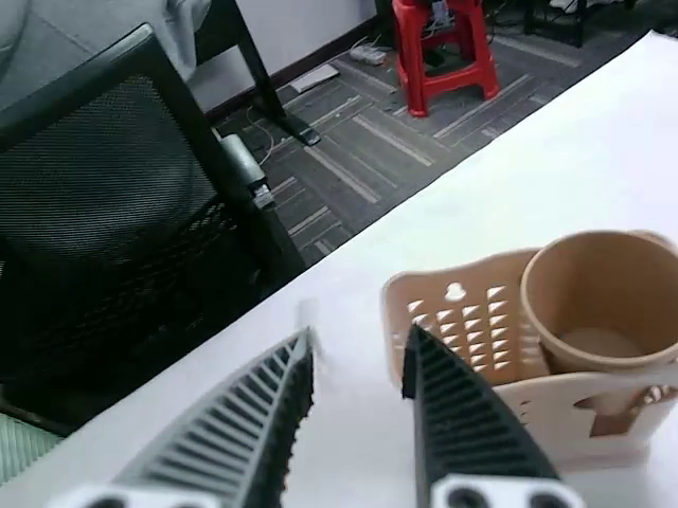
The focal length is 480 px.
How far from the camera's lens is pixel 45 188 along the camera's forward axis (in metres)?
0.53

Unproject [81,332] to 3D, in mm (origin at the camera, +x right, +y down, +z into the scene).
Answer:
(-332, 113, 649)

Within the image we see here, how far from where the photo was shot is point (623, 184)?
0.41 metres

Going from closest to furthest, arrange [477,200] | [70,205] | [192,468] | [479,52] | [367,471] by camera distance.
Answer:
[192,468] < [367,471] < [477,200] < [70,205] < [479,52]

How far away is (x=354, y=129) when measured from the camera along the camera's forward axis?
169.7cm

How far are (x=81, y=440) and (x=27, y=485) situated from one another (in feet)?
0.19

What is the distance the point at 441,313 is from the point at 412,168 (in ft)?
4.26

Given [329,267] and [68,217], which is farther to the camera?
[68,217]

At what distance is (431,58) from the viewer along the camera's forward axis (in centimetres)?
181.3

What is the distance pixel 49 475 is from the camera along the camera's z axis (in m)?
0.41

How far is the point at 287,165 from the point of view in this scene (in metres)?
1.68

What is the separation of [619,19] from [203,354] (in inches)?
76.95

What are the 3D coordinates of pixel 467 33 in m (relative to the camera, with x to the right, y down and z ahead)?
(0.455, -0.707, 1.584)

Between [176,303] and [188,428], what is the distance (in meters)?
0.65

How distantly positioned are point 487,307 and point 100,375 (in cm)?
61.2

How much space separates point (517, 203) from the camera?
1.401 ft

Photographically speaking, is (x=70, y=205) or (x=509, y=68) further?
(x=509, y=68)

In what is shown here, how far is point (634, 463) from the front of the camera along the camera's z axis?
301 millimetres

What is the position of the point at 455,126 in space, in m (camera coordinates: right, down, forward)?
(0.418, -0.406, 1.598)

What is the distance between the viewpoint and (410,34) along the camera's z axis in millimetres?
1487

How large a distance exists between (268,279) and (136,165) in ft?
0.94

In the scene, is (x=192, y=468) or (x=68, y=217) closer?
(x=192, y=468)

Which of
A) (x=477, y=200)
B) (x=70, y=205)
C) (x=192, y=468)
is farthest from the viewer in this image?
(x=70, y=205)
